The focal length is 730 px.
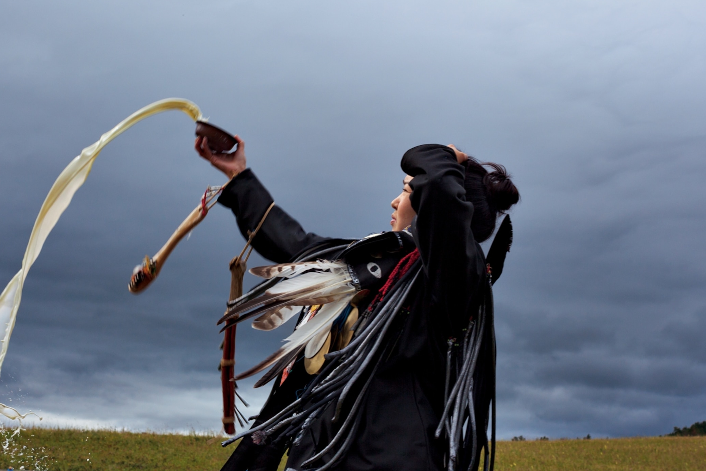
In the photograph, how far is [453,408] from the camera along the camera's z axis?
2.00 metres

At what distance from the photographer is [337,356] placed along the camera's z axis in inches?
79.3

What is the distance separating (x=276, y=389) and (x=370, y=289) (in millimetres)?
465

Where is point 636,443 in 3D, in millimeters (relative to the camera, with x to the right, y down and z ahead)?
(5650, 4150, 14508)

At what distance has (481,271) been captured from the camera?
197 cm

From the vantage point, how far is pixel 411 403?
1.98 m

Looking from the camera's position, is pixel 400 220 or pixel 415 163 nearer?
pixel 415 163

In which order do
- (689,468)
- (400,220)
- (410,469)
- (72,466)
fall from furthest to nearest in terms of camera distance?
(689,468), (72,466), (400,220), (410,469)

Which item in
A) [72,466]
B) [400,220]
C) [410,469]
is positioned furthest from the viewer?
[72,466]

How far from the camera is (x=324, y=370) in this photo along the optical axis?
2.06 meters

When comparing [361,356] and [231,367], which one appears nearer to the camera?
[361,356]

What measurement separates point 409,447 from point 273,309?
521 mm

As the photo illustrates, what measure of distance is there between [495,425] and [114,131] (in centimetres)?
162

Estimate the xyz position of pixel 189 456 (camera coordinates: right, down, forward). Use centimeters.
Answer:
(-247, 334, 1105)

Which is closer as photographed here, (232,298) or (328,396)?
(328,396)

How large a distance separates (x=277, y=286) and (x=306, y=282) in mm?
82

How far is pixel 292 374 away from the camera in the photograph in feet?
7.52

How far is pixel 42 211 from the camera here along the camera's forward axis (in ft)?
8.20

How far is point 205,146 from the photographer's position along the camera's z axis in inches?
95.7

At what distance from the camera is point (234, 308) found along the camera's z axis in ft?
6.99

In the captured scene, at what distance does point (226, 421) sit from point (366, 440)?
76cm

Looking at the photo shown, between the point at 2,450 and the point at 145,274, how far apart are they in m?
9.08

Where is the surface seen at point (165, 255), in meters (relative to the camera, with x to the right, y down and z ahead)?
(-0.63, 0.07, 2.44)
